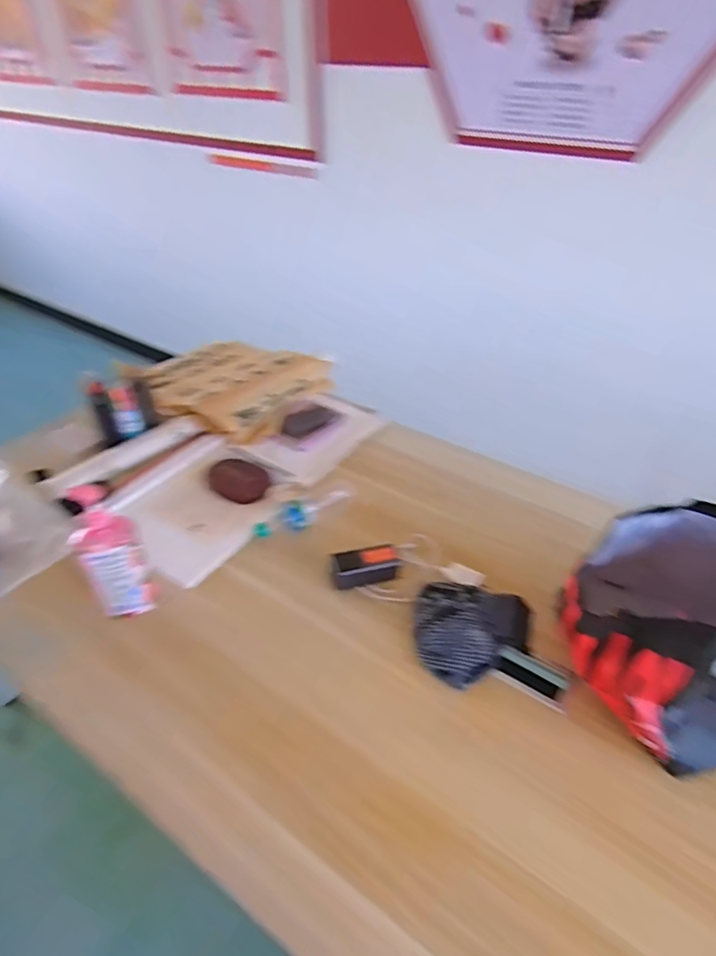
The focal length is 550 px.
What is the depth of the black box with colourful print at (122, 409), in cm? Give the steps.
Opposite edges: (93, 380), (117, 445)
Actual size ≈ 16.4 cm
Size in pixels = √((117 - 93)² + (445 - 380)²) = 69 px
Depth = focal length · actual size / size in pixels = 550 · 16.4 / 69 = 130.7 cm
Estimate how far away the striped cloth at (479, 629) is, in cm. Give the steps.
Opposite edges: (412, 635), (529, 635)
Actual size ≈ 19.9 cm
Size in pixels = 529 - 412 = 117 px
Depth = focal length · actual size / size in pixels = 550 · 19.9 / 117 = 93.5 cm
